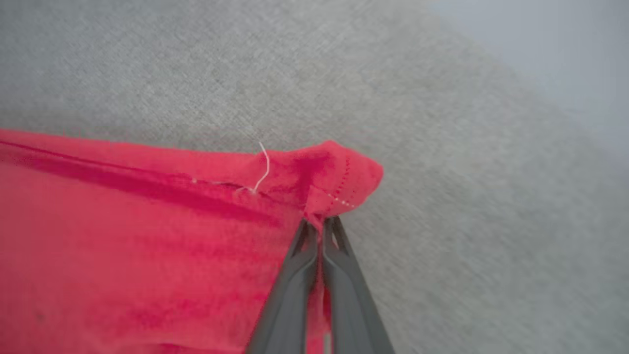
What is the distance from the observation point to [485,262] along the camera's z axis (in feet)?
0.47

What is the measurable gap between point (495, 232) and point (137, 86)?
24.0 cm

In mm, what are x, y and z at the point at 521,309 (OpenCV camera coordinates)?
(125, 80, 141)

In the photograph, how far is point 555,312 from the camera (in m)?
0.14

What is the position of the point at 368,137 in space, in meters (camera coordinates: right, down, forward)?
(0.034, -0.024, 0.152)

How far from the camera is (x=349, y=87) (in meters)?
0.16

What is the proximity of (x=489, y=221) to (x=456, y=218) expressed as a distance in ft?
0.07

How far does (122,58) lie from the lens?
0.502 feet

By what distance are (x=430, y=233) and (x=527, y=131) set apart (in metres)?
0.10

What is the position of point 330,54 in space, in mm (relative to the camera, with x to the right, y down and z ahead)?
(12, -80, 160)

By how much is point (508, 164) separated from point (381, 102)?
3.63 inches

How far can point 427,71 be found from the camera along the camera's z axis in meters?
0.16

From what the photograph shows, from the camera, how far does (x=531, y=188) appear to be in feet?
0.51

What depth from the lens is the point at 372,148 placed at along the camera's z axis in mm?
151

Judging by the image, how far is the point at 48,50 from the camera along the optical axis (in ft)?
0.50

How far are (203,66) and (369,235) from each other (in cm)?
14.7

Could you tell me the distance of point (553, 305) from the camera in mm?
143

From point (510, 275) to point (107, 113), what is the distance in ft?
0.87
